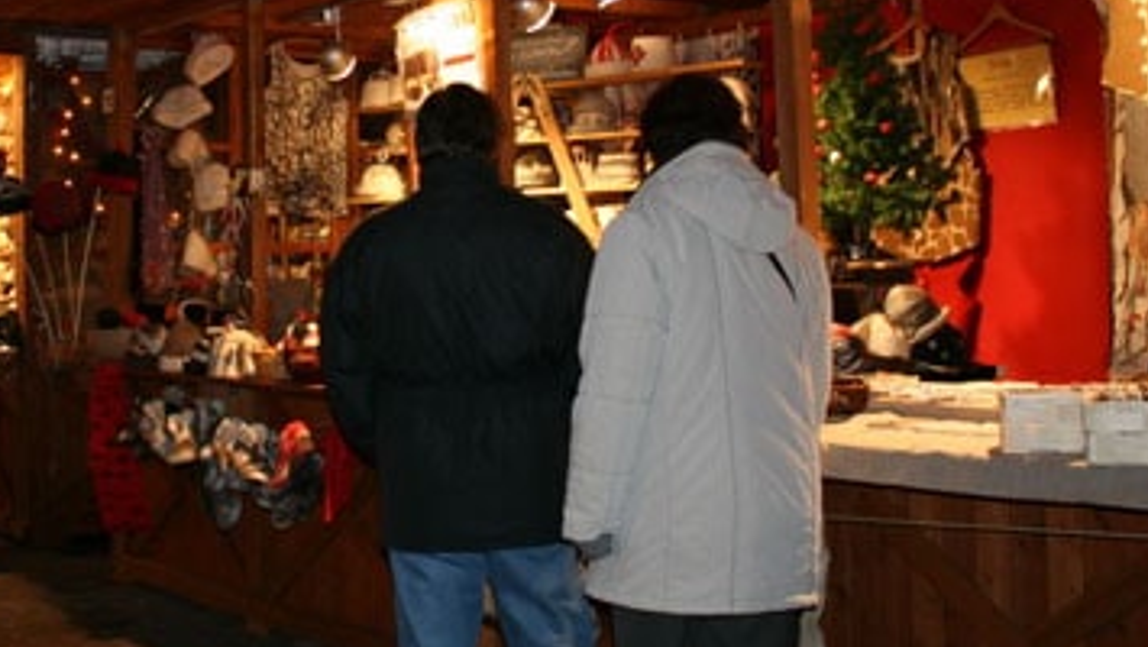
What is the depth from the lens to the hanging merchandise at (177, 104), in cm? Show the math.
Opposite edges: (155, 124), (202, 90)
Real size across the view ≈ 34.4 cm
Size in the image = √((202 - 155)² + (124 - 90)²) = 58 px
Focal length ≈ 1610 px
Depth = focal length · real size / size in the image = 1610 · 34.4 / 58 = 954.9 cm
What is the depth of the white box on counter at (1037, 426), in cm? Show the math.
Opposite edges: (999, 420), (1084, 420)
Real size across the view ≈ 21.8 cm
Size in the image = 1084 - 999 = 85 px
Depth = focal length · real size / size in the image = 1610 · 21.8 / 85 = 412.9 cm
